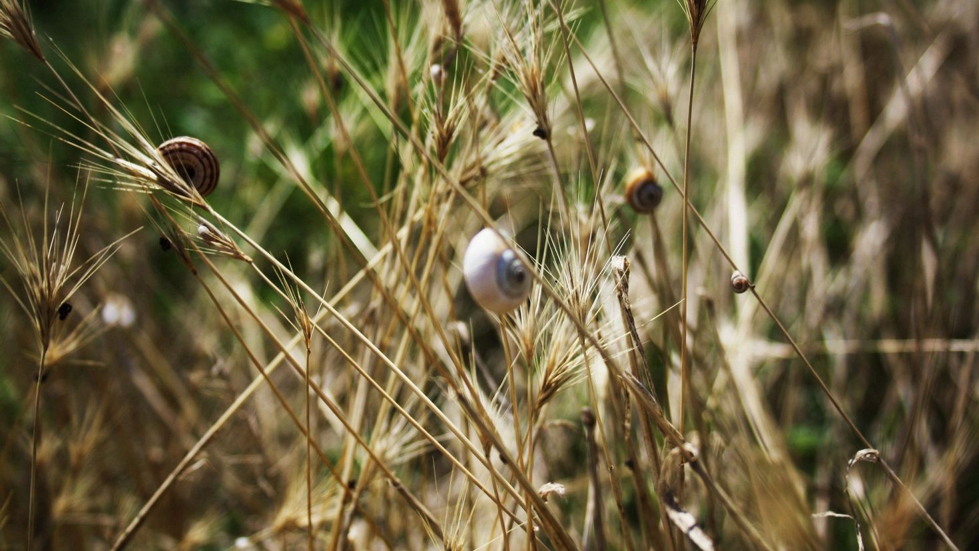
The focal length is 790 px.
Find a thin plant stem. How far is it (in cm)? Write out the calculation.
Location: (685, 259)
Endpoints: (679, 430), (694, 42)
Span in pixels = sqrt((694 - 679)**2 + (430 - 42)**2) = 388 px
Actual span ~ 8.1 cm
Depth = focal length * actual span / span in pixels = 790 * 8.1 / 388 = 16.5 cm
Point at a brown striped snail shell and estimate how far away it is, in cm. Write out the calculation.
Location: (192, 162)
Endpoints: (166, 140), (216, 185)
Span in pixels = sqrt((216 - 166)**2 + (185 - 140)**2) = 67 px
Actual span ~ 1.3 cm
Depth = focal length * actual span / span in pixels = 790 * 1.3 / 67 = 15.3 cm
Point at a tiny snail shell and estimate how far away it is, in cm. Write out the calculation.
Location: (495, 273)
Endpoints: (476, 234), (512, 308)
Span in pixels = sqrt((512 - 476)**2 + (308 - 234)**2) = 82 px
Actual span ~ 1.4 cm
Depth = focal length * actual span / span in pixels = 790 * 1.4 / 82 = 13.5 cm
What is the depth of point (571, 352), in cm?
14.6
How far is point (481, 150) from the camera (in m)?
0.179
